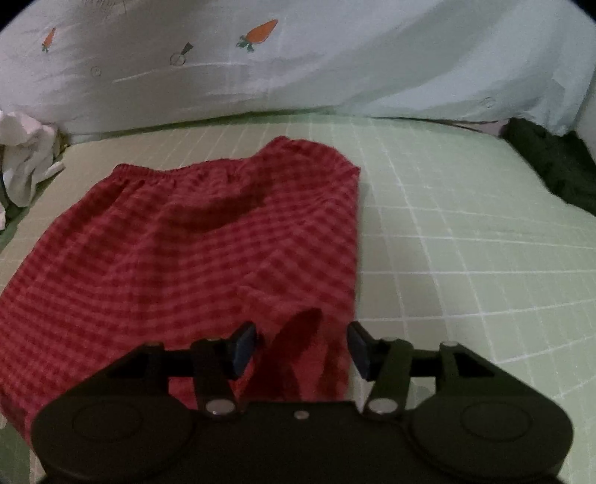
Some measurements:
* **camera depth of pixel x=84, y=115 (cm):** 43.9
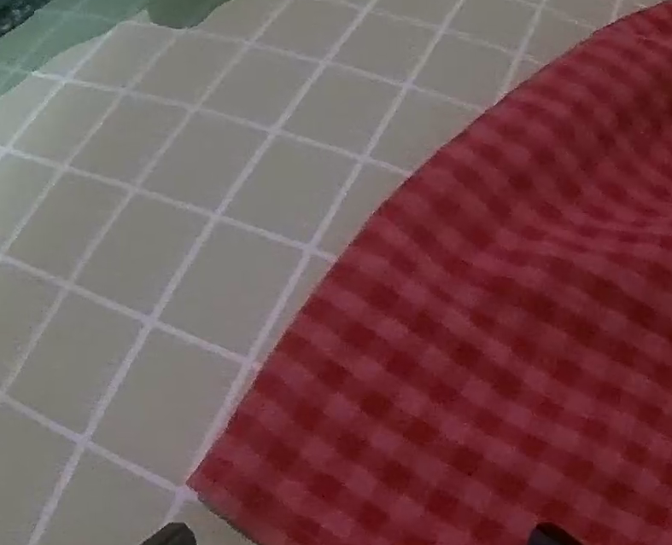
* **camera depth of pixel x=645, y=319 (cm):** 19.6
